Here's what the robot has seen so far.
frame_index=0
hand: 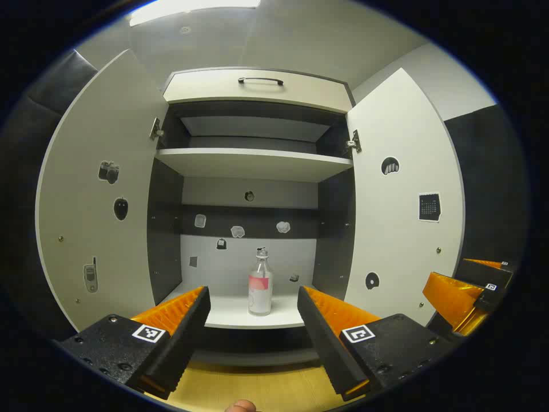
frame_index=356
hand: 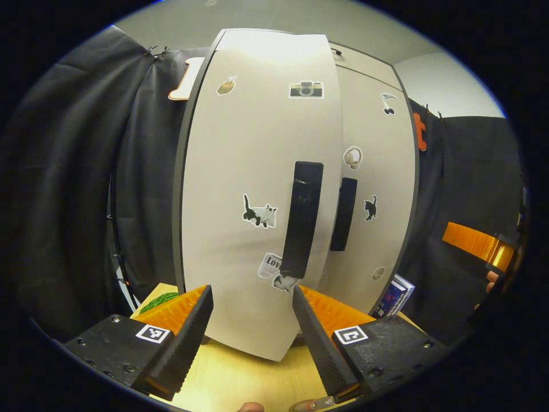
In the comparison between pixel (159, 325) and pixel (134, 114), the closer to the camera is pixel (159, 325).
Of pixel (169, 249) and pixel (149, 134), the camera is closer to pixel (149, 134).
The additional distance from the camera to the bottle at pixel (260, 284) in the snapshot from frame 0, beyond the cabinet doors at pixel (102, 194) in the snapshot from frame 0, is 220 millimeters.
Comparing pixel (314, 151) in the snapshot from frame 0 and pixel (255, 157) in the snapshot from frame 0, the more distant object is pixel (314, 151) in the snapshot from frame 0.
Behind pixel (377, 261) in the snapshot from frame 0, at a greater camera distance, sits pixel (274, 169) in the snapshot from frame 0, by 222 millimeters.
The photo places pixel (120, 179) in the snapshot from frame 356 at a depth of 536 millimeters.
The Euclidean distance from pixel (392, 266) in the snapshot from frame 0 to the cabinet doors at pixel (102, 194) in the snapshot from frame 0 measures 478 millimeters.
